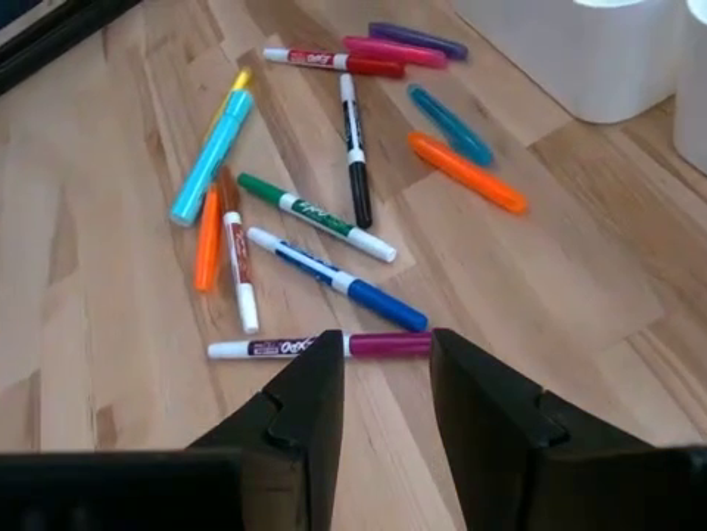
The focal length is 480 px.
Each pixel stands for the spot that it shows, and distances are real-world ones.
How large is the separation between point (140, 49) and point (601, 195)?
0.477m

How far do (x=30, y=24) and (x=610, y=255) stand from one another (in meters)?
0.701

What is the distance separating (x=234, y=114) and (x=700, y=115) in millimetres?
295

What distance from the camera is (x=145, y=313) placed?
32.1cm

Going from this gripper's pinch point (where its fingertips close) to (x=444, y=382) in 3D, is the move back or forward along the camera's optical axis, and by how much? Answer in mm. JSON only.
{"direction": "back", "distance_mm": 18}

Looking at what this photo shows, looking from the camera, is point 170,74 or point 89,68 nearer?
point 170,74

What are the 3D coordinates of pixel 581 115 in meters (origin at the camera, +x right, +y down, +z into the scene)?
(0.127, -0.084, 0.268)

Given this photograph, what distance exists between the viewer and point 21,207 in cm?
43.9

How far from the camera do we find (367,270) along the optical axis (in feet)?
0.906

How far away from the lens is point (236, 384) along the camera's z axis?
27.1 centimetres

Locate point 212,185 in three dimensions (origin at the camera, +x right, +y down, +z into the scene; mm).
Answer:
(-102, -58, 344)

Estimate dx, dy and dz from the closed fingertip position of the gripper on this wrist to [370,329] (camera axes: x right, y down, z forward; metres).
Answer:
(0.000, 0.016, 0.149)

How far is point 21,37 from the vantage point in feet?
1.904

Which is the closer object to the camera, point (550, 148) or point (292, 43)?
point (550, 148)

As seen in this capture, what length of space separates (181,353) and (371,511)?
0.150 metres

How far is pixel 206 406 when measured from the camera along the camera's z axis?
271mm

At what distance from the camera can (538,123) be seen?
0.927 feet

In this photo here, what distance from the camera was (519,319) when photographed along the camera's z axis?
0.765 feet

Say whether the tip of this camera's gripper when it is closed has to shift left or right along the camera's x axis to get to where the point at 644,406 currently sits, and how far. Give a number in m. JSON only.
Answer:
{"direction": "right", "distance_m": 0.112}

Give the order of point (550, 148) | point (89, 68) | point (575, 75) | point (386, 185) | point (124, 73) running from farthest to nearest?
point (89, 68)
point (124, 73)
point (386, 185)
point (550, 148)
point (575, 75)

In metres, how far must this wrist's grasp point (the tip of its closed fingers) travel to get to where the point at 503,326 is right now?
0.141

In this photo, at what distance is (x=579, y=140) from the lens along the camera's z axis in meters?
0.267

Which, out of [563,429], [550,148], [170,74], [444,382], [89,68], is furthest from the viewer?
[89,68]

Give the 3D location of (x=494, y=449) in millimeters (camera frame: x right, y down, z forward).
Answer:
(21, 27, 70)

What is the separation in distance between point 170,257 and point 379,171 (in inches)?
6.29

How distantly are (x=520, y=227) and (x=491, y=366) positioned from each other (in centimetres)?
18.7

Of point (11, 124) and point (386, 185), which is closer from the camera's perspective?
point (386, 185)
